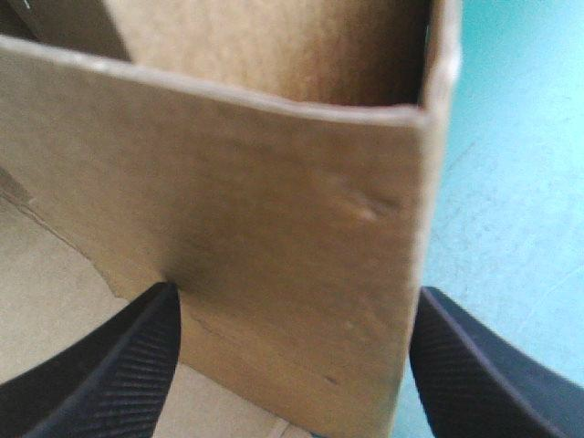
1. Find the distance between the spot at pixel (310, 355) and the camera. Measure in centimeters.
About 11.9 cm
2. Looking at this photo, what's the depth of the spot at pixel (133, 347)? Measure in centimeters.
About 9.0 cm
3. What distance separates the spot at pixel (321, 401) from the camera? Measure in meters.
About 0.150 m
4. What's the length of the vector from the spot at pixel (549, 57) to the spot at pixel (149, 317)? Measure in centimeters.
About 29.0 cm
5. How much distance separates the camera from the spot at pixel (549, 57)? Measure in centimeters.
About 28.3 cm
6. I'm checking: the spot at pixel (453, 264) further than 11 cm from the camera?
Yes
